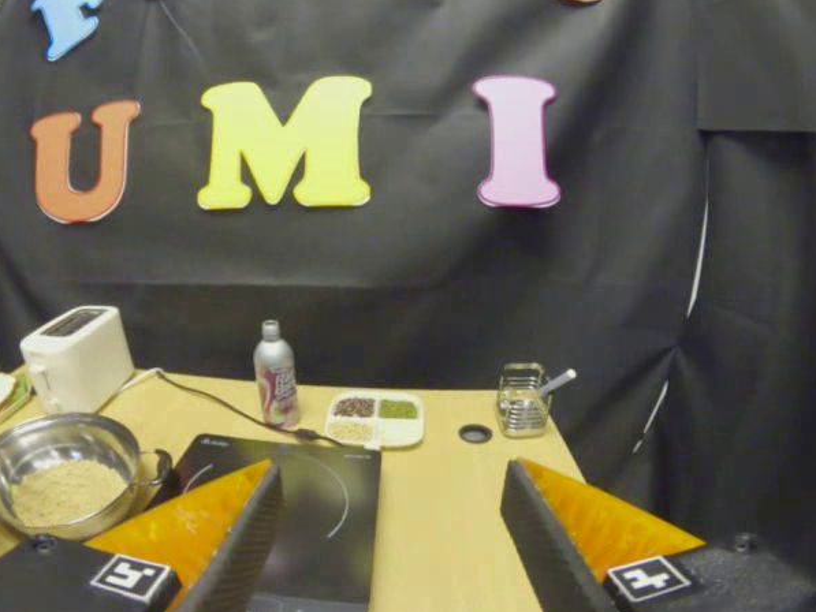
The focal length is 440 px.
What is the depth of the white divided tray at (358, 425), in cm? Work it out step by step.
Real span: about 15.5 cm
Edge pixels: (327, 419), (423, 419)
Span in pixels = 423 - 327 = 96 px
Depth = focal length * real span / span in pixels = 440 * 15.5 / 96 = 71.0 cm
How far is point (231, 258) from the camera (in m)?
0.85
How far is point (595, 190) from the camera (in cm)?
77.9
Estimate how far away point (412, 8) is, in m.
0.74
